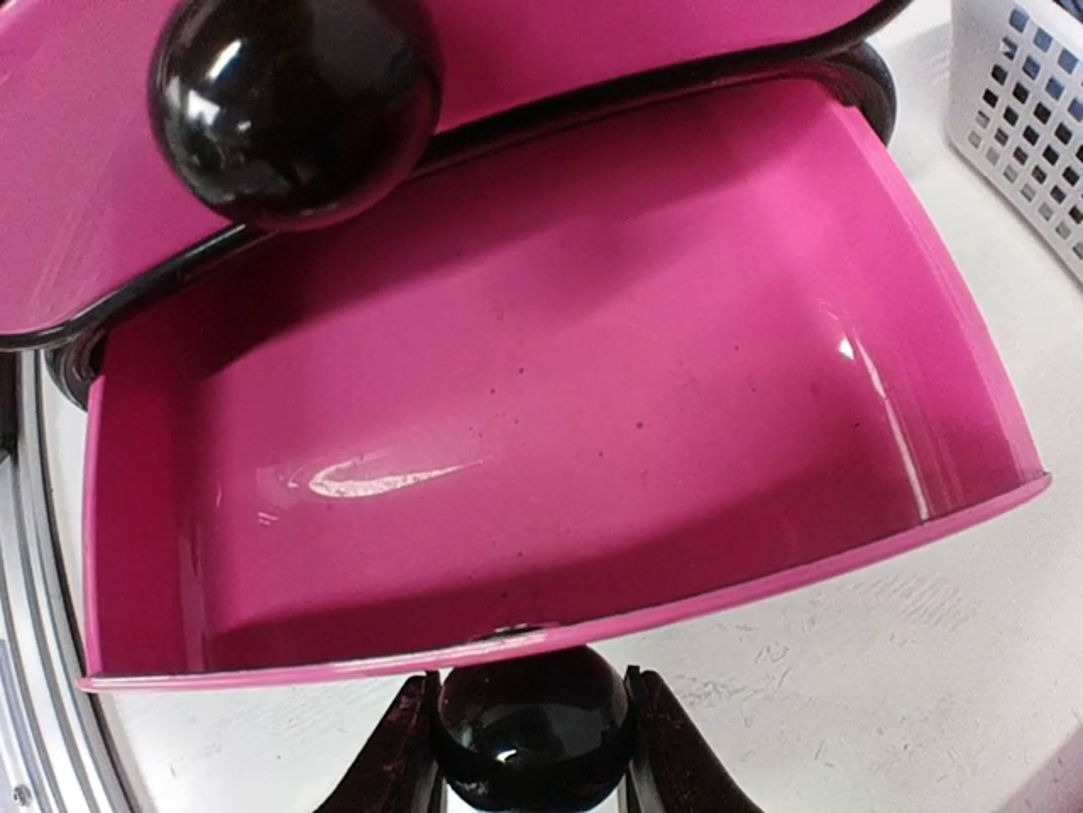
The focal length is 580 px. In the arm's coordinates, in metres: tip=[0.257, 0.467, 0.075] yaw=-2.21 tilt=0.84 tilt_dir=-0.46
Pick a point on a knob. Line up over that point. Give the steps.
Knob: at (533, 725)
Spot straight below the gripper: (533, 699)
Error right in the image ~ 0.004 m
Error up in the image ~ -0.001 m
Image right, in the arm's axes = (cos(yaw), sin(yaw)) = (cos(-2.21), sin(-2.21)) = (-0.597, -0.803)
Image up, in the arm's axes = (-sin(yaw), cos(yaw)) = (0.803, -0.597)
Move = error right * image right + error up * image up = 0.004 * (-0.597, -0.803) + (-0.001) * (0.803, -0.597) = (-0.003, -0.003) m
Goal = tip + move = (0.257, 0.467) + (-0.003, -0.003) = (0.254, 0.464) m
Length of the move = sqrt((-0.003)**2 + (-0.003)**2) = 0.004 m
Already lined up (within 0.02 m)? 0.004 < 0.02, so yes
